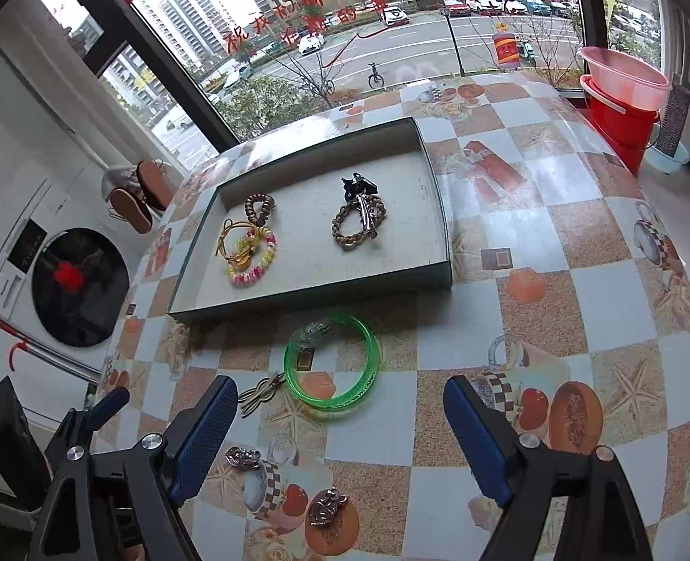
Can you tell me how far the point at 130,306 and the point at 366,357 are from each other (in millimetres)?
415

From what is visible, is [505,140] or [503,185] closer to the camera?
[503,185]

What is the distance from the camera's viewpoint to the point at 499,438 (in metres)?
0.071

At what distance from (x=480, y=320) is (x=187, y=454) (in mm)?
191

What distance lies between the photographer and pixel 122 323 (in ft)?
1.279

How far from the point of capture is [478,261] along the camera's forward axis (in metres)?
0.218

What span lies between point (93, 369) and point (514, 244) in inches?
52.76

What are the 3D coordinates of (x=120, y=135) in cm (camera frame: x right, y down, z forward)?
(-99.4, -67.4, 94.2)

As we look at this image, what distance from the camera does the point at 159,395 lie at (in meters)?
0.279

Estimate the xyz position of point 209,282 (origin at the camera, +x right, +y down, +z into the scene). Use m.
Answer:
(-0.163, 0.001, 0.337)

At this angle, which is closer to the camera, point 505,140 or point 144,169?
point 505,140

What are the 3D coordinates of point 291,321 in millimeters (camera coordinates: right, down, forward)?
(-47, 36, 259)

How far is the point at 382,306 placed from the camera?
9.18 inches

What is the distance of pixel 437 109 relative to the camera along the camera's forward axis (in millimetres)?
354

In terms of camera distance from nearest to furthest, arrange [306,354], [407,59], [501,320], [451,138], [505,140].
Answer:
[501,320] < [306,354] < [505,140] < [451,138] < [407,59]

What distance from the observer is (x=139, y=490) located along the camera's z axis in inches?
1.78

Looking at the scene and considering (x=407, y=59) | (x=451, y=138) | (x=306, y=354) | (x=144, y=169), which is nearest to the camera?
(x=306, y=354)

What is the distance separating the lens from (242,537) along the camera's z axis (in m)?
0.164

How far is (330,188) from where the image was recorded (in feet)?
1.097

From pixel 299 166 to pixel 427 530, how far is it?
0.395 meters

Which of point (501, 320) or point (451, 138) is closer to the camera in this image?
point (501, 320)

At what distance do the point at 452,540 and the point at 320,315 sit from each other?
201 millimetres

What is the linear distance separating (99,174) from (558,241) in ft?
5.715
